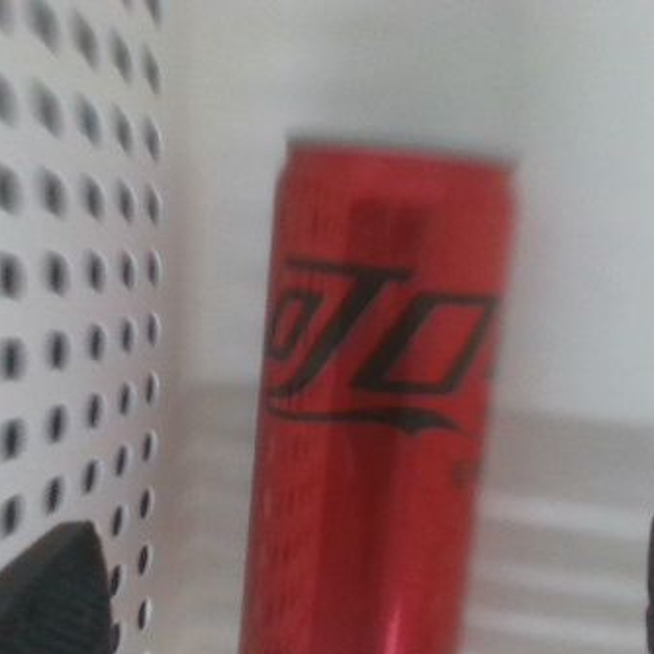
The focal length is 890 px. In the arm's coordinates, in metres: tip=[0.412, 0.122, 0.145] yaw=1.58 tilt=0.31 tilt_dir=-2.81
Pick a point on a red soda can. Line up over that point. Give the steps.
Red soda can: at (384, 400)
Spot straight below the gripper: (412, 472)
Error right in the image ≈ -0.005 m
Error up in the image ≈ 0.016 m
Image right, in the arm's axes = (cos(yaw), sin(yaw)) = (cos(1.58), sin(1.58)) = (-0.009, 1.000)
Image up, in the arm's axes = (-sin(yaw), cos(yaw)) = (-1.000, -0.009)
Move = error right × image right + error up × image up = -0.005 × (-0.009, 1.000) + 0.016 × (-1.000, -0.009) = (-0.016, -0.005) m
New position = tip + move = (0.412, 0.122) + (-0.016, -0.005) = (0.396, 0.117) m
Distance to move = √((-0.016)² + (-0.005)²) = 0.017 m
Lined up to begin with (within 0.02 m)? 0.017 < 0.02, so yes
